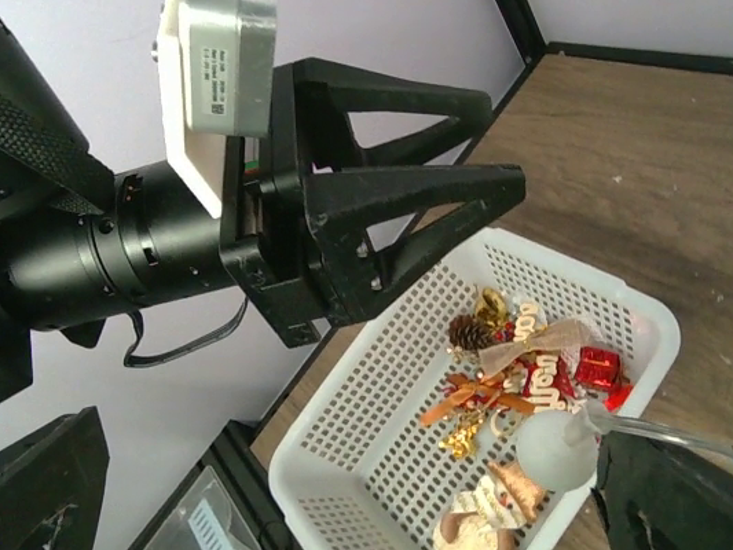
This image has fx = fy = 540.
Find the distance between the spot at pixel 83,395 and the camera. Answer in millimeters. Just the number. -> 636
Range to the spot at pixel 454,487 (millimeters)? Just the number. -> 550
How far is the spot at pixel 208,297 to the spot at pixel 46,259 (millimeters)? Just the number. -> 491
Let me know the depth of the spot at pixel 270,73. Answer in millimeters. Just the number. -> 138
Estimate the camera's range to the spot at pixel 149,107. Answer in millimeters. Just the number. -> 551
What is the depth value of the spot at pixel 46,259 (millimeters)? Just the number. -> 199
